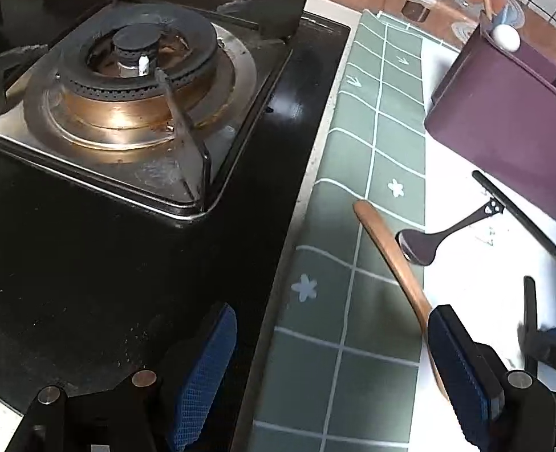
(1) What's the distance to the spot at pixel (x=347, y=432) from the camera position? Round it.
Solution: approximately 6 inches
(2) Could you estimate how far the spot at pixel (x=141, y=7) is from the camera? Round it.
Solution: approximately 9 inches
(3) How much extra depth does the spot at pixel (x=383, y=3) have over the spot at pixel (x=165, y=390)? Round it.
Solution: approximately 11 inches
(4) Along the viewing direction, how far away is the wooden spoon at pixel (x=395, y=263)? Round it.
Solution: approximately 8 inches
